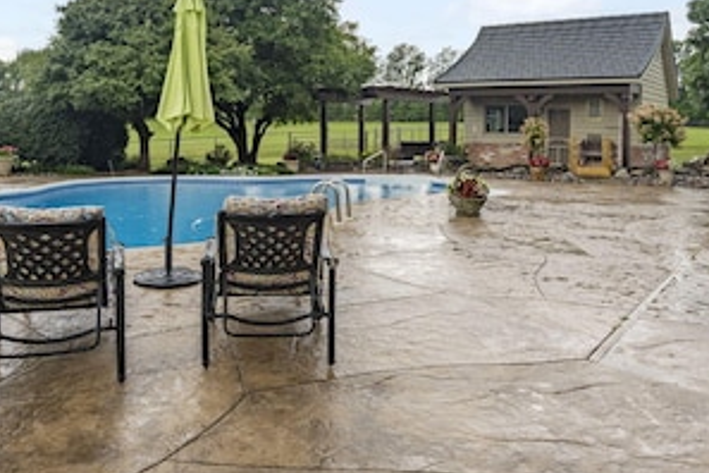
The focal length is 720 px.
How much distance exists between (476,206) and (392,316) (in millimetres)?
5225

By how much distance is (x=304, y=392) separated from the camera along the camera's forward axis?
3680mm

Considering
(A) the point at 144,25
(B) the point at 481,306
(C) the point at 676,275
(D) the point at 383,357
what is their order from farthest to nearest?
(A) the point at 144,25, (C) the point at 676,275, (B) the point at 481,306, (D) the point at 383,357

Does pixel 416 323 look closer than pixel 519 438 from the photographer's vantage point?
No

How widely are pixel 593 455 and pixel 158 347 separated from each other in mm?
2486

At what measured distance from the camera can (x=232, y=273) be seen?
4194 mm

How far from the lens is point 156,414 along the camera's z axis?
339 cm

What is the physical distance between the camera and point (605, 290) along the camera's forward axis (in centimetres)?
594

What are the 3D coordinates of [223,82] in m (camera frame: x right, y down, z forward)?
(-3.41, -4.00, 18.02)

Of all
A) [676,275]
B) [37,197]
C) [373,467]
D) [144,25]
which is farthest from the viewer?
[144,25]

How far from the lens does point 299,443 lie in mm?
3129

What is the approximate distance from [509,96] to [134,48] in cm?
1059

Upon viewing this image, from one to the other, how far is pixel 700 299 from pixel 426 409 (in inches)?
124

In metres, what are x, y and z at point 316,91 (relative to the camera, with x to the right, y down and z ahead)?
(-1.15, -4.33, 20.85)

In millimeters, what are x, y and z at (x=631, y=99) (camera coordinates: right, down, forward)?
(7356, -3702, 18917)

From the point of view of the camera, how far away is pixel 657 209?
11913 millimetres

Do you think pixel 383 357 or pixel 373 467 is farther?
pixel 383 357

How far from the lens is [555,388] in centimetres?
377

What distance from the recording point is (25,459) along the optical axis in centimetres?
295

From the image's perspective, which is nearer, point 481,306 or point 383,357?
point 383,357

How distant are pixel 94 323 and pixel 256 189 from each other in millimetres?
11913

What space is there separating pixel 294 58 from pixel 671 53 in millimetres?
11803

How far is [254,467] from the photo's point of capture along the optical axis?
2.92m
